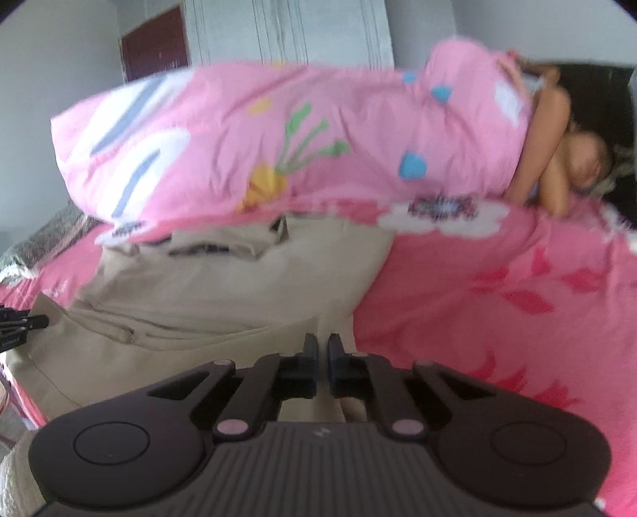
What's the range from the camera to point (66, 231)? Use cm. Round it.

67 cm

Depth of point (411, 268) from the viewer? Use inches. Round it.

12 in

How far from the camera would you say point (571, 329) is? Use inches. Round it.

7 in

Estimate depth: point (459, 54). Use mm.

431 mm

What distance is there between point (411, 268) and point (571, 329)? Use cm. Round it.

18 cm

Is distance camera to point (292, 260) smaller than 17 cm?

No

